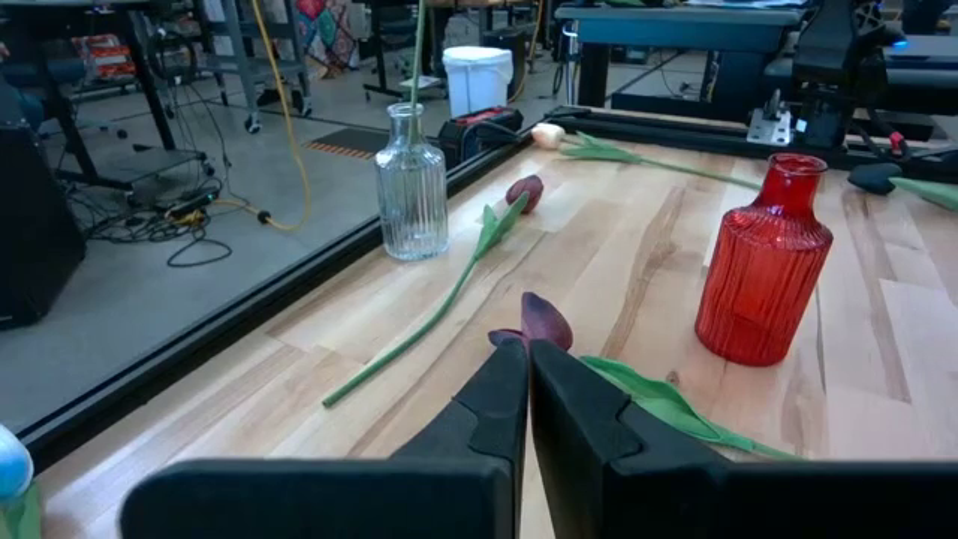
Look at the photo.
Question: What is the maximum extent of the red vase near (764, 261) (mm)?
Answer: Roughly 133 millimetres.

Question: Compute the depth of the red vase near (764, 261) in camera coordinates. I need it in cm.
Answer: Roughly 28.1 centimetres.

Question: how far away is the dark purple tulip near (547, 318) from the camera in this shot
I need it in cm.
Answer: Roughly 30.3 centimetres.

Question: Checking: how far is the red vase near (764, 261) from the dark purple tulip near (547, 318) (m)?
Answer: Roughly 0.131 metres.

